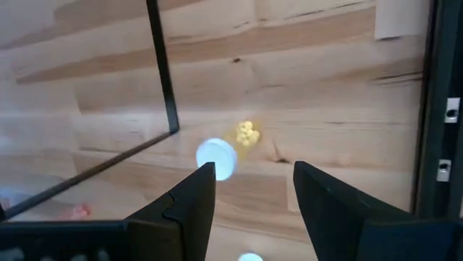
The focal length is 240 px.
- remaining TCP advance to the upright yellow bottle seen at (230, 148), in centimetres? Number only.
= 3.4
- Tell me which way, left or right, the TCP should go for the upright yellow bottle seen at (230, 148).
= left
